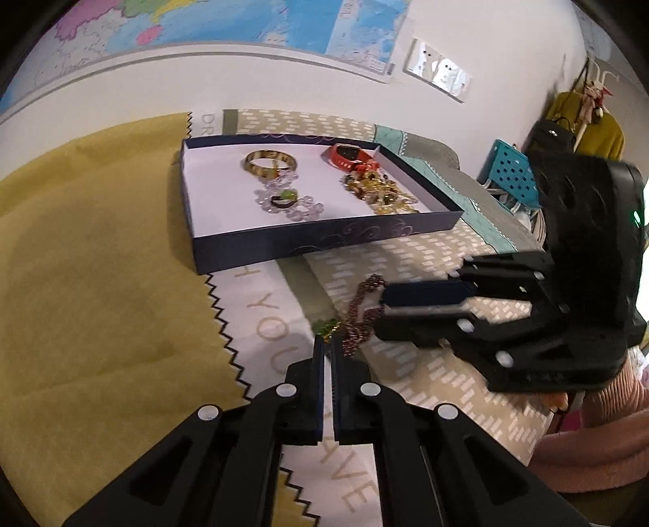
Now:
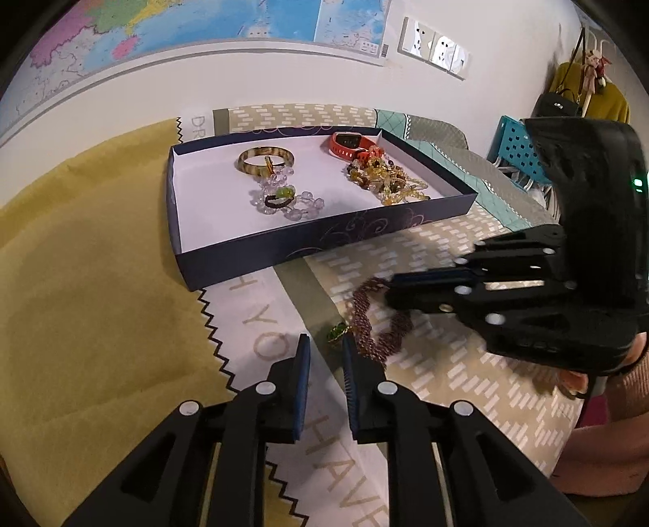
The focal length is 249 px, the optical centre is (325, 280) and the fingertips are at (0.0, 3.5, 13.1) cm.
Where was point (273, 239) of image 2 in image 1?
[276, 235]
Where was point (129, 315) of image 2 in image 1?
[135, 292]
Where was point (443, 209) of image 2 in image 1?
[430, 223]
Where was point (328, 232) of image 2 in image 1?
[326, 233]
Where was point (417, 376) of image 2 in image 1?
[401, 365]
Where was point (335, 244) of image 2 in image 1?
[332, 245]
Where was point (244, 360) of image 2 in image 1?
[248, 339]
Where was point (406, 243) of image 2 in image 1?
[395, 250]
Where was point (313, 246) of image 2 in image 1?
[312, 245]
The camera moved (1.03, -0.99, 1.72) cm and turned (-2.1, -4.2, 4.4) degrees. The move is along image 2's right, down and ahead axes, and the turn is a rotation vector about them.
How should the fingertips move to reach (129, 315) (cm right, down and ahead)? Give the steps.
In image 1: (135, 292)
Lens distortion: too large to triangulate
Estimated depth ≈ 11.8 cm
Right of the camera ≈ -12.1 cm
Down from the camera ≈ 2.2 cm
From the fingertips = (right, down, depth) - fingertips = (-12.1, 2.2, 11.8) - (0.0, 3.5, 13.1) = (-12.1, -1.3, -1.3) cm
Would closing now pinch that exact spot? no
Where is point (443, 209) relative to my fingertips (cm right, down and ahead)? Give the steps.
In image 1: (430, 223)
Lens distortion: too large to triangulate
Estimated depth ≈ 21.6 cm
Right of the camera ≈ 11.5 cm
Down from the camera ≈ -6.9 cm
From the fingertips = (right, down, depth) - fingertips = (11.5, -6.9, 21.6) - (0.0, 3.5, 13.1) = (11.5, -10.4, 8.5) cm
Would closing now pinch that exact spot? no
